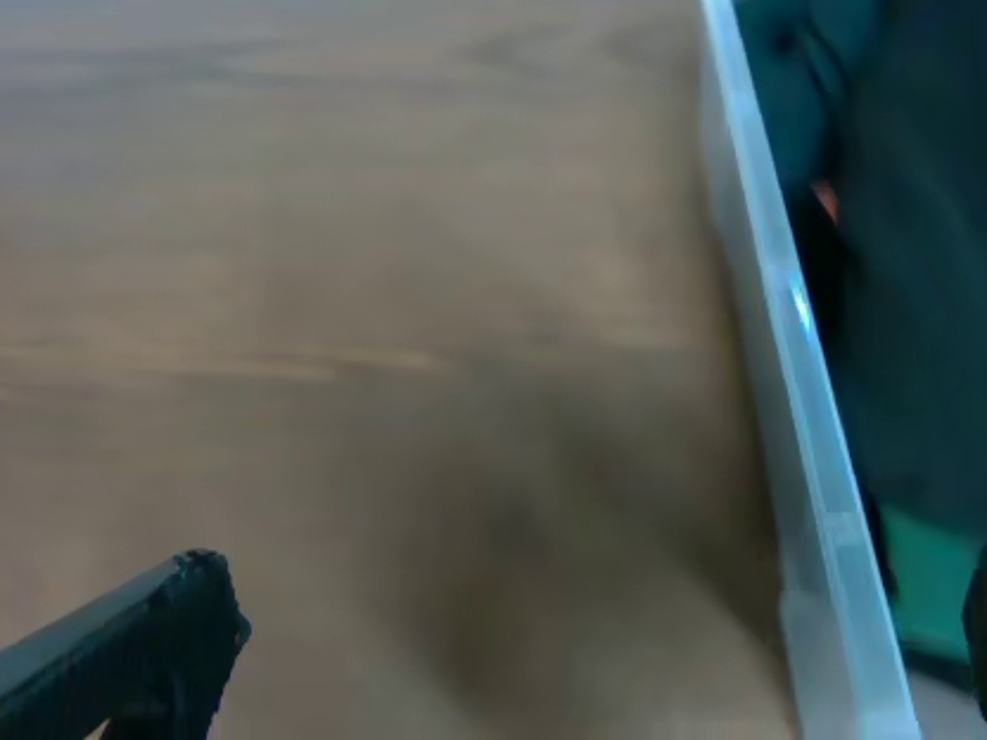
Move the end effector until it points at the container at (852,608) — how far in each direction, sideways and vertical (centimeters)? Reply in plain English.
Relative to where the gripper currently aims, the container lies 6.1 cm right and 6.2 cm down.

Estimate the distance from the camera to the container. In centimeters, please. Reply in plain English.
The depth of the container is 17.1 cm.

